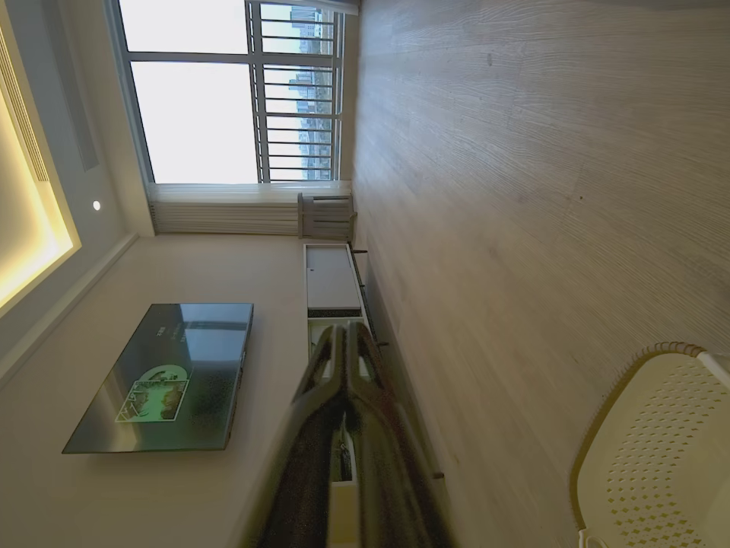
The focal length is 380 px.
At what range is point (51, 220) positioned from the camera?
9.989 feet

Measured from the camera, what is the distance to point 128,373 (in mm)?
2040

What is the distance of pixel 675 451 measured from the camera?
46.1cm

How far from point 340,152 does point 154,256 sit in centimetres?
213.5

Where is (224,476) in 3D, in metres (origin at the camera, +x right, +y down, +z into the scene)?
(-0.631, 0.911, 1.655)

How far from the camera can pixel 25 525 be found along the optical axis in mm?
1442

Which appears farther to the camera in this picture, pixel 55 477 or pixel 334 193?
pixel 334 193

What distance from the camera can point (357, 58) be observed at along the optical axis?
11.287 feet

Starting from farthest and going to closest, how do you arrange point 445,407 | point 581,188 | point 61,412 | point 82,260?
point 82,260 > point 61,412 > point 445,407 > point 581,188

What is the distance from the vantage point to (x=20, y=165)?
2.810 m

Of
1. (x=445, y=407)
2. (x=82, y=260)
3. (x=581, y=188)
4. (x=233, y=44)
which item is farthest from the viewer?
(x=233, y=44)

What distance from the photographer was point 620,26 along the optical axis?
0.599 meters

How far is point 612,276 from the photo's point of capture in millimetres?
638

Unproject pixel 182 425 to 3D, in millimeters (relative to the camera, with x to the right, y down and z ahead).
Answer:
(-877, 733, 1761)

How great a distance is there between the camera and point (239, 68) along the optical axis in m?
3.820

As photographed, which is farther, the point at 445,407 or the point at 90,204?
the point at 90,204

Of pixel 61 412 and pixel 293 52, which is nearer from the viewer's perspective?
pixel 61 412

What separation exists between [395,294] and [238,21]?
3.309 meters

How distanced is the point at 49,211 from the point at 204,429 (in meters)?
2.630

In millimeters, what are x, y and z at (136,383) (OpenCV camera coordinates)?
(-1244, 601, 1973)

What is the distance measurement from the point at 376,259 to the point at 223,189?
7.064ft

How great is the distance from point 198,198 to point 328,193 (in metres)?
1.332

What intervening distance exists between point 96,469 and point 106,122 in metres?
3.422
